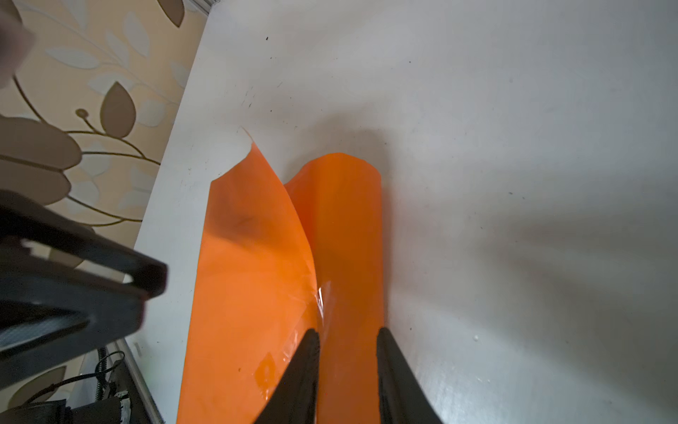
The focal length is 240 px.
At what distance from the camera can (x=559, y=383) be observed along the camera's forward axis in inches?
4.73

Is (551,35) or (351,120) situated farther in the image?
(351,120)

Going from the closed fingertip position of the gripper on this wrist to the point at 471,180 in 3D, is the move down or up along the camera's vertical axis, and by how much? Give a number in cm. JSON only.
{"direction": "up", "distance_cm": 6.7}

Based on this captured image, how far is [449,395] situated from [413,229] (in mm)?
99

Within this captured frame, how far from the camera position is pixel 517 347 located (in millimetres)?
132

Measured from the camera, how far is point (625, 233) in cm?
11.8

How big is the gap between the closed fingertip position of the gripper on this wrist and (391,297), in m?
0.091

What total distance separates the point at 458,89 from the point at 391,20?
0.112 metres

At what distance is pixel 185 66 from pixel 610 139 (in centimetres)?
79.5

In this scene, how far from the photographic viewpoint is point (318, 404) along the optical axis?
117mm

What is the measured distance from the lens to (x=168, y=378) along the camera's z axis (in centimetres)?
33.2

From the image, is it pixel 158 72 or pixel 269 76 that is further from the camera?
pixel 158 72

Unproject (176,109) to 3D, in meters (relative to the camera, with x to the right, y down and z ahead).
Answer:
(-0.439, -0.233, 0.608)

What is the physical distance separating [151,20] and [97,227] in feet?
1.500

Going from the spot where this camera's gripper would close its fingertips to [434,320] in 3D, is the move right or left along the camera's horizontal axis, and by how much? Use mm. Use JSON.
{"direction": "right", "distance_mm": 59}

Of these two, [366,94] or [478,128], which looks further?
[366,94]

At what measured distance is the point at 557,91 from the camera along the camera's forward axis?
5.75 inches

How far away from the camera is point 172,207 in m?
0.450

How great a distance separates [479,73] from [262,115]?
272 mm

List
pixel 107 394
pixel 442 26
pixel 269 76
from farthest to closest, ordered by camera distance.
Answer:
pixel 107 394 → pixel 269 76 → pixel 442 26

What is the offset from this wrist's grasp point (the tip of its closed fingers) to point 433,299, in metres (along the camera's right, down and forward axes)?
(0.060, 0.009, 0.067)

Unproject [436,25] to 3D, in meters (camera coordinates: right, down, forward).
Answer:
(0.077, -0.146, 0.204)

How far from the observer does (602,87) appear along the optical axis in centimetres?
13.4

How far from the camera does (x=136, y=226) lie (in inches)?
22.98

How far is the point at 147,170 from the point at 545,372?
2.521ft

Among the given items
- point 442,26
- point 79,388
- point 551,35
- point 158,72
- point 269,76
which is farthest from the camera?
point 158,72

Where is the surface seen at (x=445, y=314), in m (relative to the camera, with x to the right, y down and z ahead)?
(0.064, 0.066, 0.155)
